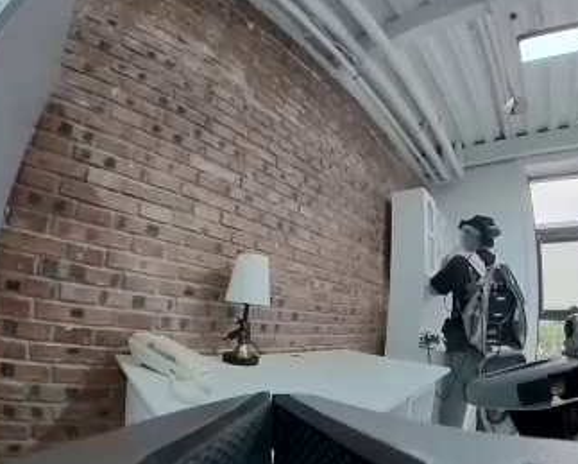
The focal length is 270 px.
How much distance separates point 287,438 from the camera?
87 mm

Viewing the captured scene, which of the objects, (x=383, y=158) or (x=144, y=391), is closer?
(x=144, y=391)

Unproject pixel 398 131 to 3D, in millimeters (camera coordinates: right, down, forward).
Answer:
(937, -870, 2238)

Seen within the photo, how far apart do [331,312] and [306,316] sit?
21.4cm

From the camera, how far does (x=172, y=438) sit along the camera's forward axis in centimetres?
6.3

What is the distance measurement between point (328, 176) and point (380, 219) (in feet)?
2.21

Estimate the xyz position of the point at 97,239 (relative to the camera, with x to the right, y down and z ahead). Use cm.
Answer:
(-55.3, 0.9, 67.6)

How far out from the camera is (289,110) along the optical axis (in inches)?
54.49

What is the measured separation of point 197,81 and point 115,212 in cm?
62.7

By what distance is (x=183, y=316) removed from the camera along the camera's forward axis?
839 millimetres

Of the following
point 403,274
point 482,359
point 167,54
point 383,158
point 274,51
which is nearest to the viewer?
point 167,54

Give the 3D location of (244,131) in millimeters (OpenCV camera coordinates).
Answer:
(-188, -437, 1142)

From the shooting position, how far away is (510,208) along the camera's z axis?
8.142 feet

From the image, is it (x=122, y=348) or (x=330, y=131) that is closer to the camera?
(x=122, y=348)

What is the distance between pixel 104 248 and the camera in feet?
2.26

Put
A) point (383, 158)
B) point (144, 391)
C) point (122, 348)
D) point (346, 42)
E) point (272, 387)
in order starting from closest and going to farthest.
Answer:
point (144, 391) → point (272, 387) → point (122, 348) → point (346, 42) → point (383, 158)

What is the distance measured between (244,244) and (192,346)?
44.1 cm

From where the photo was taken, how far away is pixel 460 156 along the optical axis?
2773mm

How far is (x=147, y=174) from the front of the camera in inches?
32.07

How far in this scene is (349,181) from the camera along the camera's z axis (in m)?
1.74

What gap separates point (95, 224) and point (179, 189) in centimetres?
30.8

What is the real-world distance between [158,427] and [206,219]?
0.93 meters

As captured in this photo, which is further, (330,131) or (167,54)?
(330,131)
